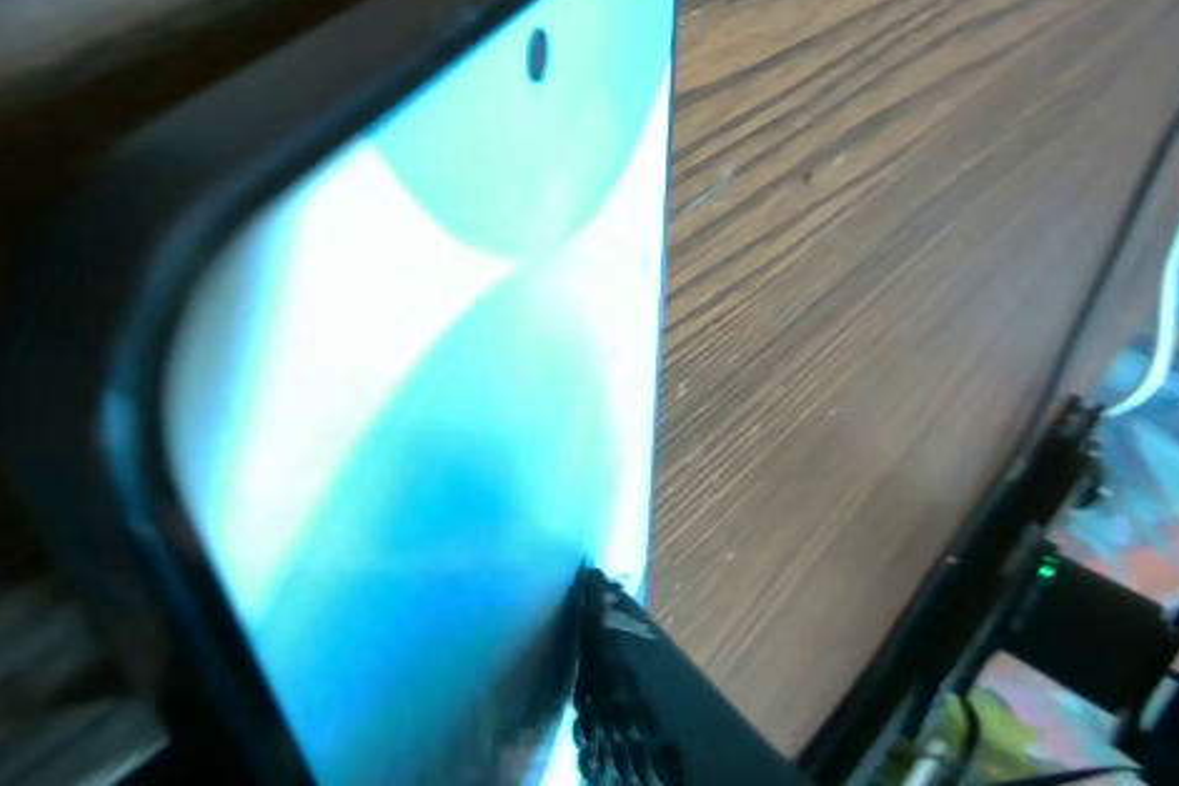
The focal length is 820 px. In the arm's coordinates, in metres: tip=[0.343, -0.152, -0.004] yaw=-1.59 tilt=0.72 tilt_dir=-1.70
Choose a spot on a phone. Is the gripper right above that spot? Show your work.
Phone: at (329, 359)
Spot straight below the gripper: (469, 623)
Offset right in the picture ≈ -0.021 m
Offset up in the picture ≈ 0.050 m
Picture right, in the arm's axes = (cos(yaw), sin(yaw)) = (cos(-1.59), sin(-1.59)) = (-0.019, -1.000)
Picture up, in the arm's axes = (-sin(yaw), cos(yaw)) = (1.000, -0.019)
Move = offset right × picture right + offset up × picture up = -0.021 × (-0.019, -1.000) + 0.050 × (1.000, -0.019) = (0.050, 0.020) m
Goal = tip + move = (0.343, -0.152) + (0.050, 0.020) = (0.393, -0.132) m
Length of the move = √(0.050² + 0.020²) = 0.054 m
Lined up (within 0.02 m)? 0.054 ≥ 0.02, so no
